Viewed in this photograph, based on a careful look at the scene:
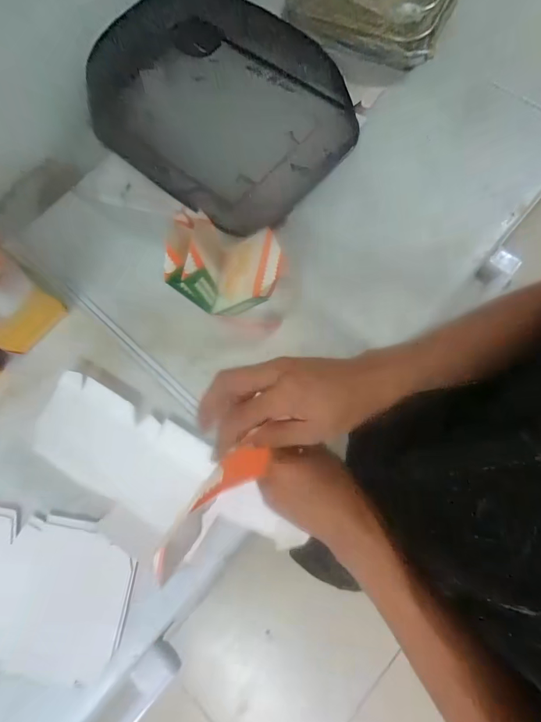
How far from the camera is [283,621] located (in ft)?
4.140

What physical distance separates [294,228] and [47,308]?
421 millimetres

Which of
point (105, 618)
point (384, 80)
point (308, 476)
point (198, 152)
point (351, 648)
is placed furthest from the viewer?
point (351, 648)

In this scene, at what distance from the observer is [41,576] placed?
20.87 inches

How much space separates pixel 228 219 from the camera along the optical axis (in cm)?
64.6

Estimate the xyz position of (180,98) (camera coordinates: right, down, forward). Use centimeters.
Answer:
(-17.1, -49.9, 74.5)

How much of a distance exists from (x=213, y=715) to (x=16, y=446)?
1140 mm

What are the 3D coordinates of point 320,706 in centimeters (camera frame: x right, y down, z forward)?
(15.7, 108.9, 123.5)

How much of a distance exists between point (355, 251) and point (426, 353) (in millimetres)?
391

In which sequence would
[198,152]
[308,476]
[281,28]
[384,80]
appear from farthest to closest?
[198,152] > [384,80] > [281,28] > [308,476]

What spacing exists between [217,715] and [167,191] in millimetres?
1466

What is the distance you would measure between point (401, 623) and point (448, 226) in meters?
0.614

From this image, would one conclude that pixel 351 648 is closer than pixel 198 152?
No

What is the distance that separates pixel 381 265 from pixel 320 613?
1158mm

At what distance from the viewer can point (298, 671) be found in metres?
1.248

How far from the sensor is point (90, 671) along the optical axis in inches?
19.59

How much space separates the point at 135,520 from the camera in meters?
0.557

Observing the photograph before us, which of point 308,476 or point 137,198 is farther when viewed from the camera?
point 137,198

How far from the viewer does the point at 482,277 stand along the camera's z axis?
65.9 centimetres

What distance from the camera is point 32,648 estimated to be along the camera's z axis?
500mm

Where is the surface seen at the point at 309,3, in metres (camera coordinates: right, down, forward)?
(0.071, -0.655, 0.719)

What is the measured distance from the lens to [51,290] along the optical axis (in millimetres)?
617

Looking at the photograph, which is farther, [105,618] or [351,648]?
[351,648]
